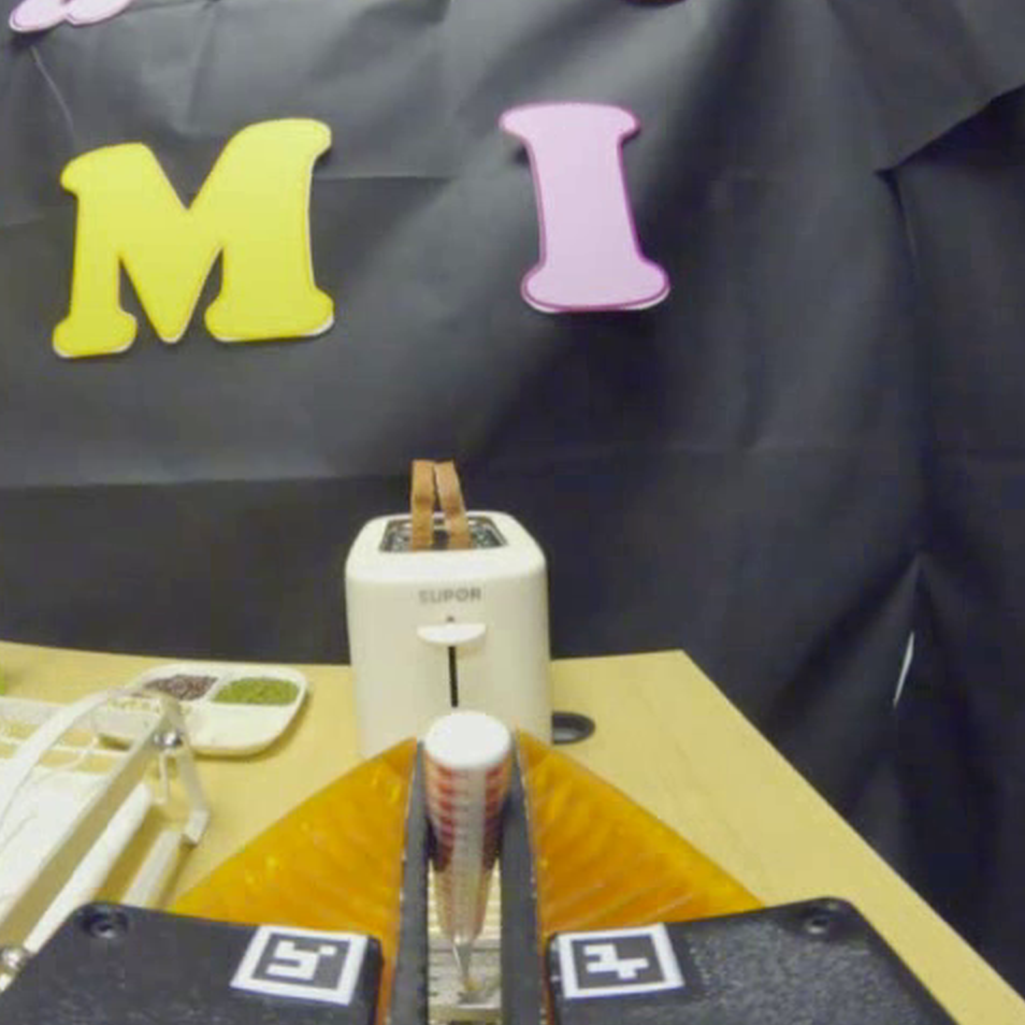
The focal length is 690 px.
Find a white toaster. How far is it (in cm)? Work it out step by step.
Position in the image: (445, 604)
Endpoints: (348, 638), (547, 621)
Apparent span = √((547 − 348)² + (638 − 621)²) = 200 px
Actual span ≈ 11.6 cm
Depth = focal length × actual span ÷ apparent span = 690 × 11.6 ÷ 200 = 40.0 cm
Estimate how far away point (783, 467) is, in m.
0.75
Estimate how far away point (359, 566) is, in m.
0.40
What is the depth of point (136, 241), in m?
0.71
